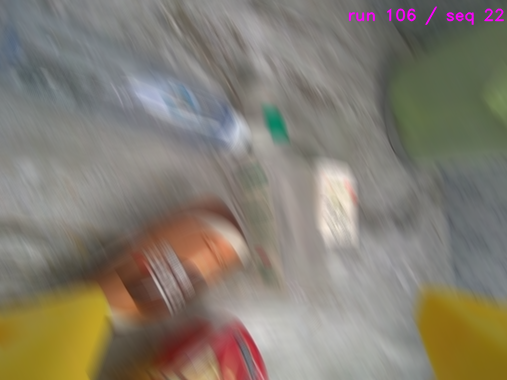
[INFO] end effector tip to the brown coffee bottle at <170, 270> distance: 131 mm
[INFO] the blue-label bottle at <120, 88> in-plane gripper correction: left: 94 mm; up: 45 mm
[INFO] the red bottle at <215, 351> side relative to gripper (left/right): left
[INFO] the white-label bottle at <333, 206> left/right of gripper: right
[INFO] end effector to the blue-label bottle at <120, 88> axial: 144 mm
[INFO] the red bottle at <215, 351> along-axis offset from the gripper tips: 82 mm
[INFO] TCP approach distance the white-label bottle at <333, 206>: 236 mm
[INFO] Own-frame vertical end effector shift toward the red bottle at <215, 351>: down
